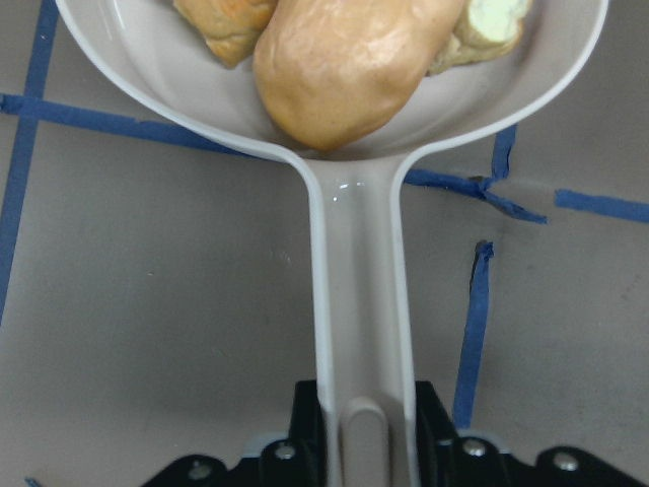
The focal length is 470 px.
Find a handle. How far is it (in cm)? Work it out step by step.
Location: (363, 349)
Edge pixels: (316, 326), (408, 321)
Size in pixels = √((408 - 316)² + (326 - 321)²) = 92 px
Actual size ≈ 2.8 cm
Distance from the camera = focal length · actual size / size in pixels = 470 · 2.8 / 92 = 14.3 cm
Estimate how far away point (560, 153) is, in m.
0.238
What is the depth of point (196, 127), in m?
0.160
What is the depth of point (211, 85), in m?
0.208
